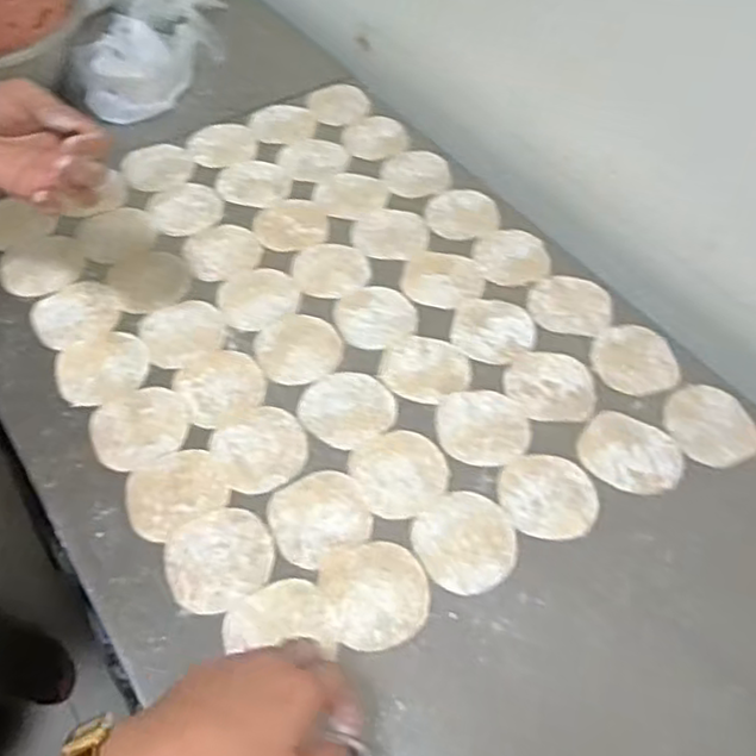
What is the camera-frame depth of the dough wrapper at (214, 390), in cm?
74.0
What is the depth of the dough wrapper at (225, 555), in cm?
63.2
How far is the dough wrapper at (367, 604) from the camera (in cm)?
61.5
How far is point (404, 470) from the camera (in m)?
0.685
